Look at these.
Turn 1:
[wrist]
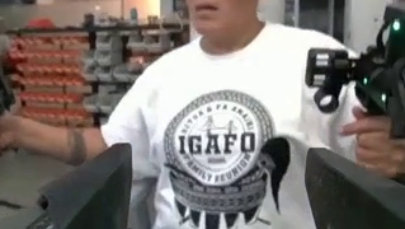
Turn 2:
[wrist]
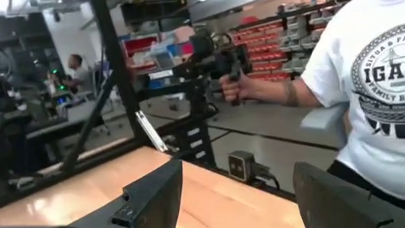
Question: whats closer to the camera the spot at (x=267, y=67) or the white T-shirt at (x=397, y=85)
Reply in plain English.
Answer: In the comparison between the spot at (x=267, y=67) and the white T-shirt at (x=397, y=85), the closer to the camera is the white T-shirt at (x=397, y=85).

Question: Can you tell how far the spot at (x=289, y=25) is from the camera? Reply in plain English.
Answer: The camera is separated from the spot at (x=289, y=25) by 3.2 m.

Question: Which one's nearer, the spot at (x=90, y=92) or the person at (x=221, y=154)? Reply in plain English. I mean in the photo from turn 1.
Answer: Of the spot at (x=90, y=92) and the person at (x=221, y=154), the camera is closer to the person at (x=221, y=154).

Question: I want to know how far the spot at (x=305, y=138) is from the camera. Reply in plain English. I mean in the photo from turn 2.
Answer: The range from the camera to the spot at (x=305, y=138) is 2.4 m.

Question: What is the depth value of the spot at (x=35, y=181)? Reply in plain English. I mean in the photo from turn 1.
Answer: The z-distance from the camera to the spot at (x=35, y=181) is 3.2 m.

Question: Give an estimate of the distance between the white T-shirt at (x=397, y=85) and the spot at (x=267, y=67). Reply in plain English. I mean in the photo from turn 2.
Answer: In the real scene, the white T-shirt at (x=397, y=85) and the spot at (x=267, y=67) are separated by 3.3 m, point to point.

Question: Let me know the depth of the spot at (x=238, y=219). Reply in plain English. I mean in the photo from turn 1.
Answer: The photo places the spot at (x=238, y=219) at a depth of 0.7 m.

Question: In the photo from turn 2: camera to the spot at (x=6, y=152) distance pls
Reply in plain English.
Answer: The z-distance from the camera to the spot at (x=6, y=152) is 0.6 m.

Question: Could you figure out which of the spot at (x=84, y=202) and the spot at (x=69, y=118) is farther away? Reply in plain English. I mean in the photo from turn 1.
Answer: Between the spot at (x=84, y=202) and the spot at (x=69, y=118), the greater distance from the camera belongs to the spot at (x=69, y=118).

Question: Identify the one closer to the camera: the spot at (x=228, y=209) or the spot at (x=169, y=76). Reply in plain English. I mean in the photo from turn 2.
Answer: Between the spot at (x=228, y=209) and the spot at (x=169, y=76), the one that comes first in depth is the spot at (x=228, y=209).

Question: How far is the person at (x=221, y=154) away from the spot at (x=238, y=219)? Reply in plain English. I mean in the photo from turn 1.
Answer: Going straight from the person at (x=221, y=154) to the spot at (x=238, y=219) covers 0.1 m.

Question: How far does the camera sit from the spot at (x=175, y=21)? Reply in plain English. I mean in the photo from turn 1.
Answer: Along the camera's viewing axis, the spot at (x=175, y=21) is 3.3 m out.

